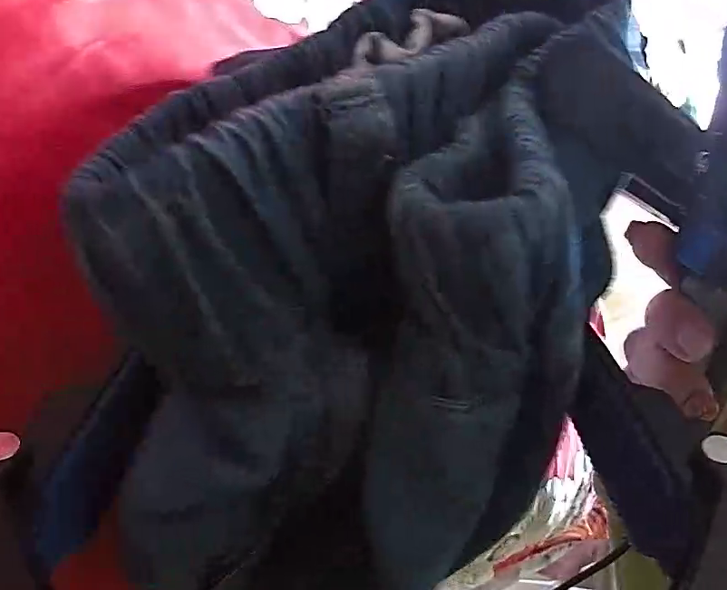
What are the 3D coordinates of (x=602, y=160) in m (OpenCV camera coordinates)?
(0.046, -0.024, 0.099)

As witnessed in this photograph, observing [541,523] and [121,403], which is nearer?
[121,403]

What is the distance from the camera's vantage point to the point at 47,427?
3.11 inches

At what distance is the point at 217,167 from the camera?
0.08 metres

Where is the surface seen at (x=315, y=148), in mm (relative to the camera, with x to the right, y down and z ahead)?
(-8, -24, 88)

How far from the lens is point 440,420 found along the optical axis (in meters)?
0.08

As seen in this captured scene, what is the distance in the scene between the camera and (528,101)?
92 millimetres

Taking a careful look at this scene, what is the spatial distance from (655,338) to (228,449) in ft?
0.51

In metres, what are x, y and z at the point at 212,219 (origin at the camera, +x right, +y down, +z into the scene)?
(-0.023, -0.011, 0.084)

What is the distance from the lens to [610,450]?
0.09 meters

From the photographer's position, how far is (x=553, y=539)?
1.443ft

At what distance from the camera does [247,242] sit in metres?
0.09

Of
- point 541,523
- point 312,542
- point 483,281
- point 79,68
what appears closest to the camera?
point 483,281

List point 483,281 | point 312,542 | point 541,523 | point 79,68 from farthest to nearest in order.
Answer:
point 541,523 > point 79,68 > point 312,542 > point 483,281

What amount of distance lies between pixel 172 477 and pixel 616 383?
0.08 metres

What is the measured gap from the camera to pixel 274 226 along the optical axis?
86 millimetres

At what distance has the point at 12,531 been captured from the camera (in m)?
0.06

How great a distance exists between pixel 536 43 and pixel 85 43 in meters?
0.14

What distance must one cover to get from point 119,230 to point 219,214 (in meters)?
0.02

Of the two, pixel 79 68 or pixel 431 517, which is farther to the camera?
pixel 79 68

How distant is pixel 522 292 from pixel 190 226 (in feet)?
0.17

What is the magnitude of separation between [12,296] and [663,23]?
246.5 cm
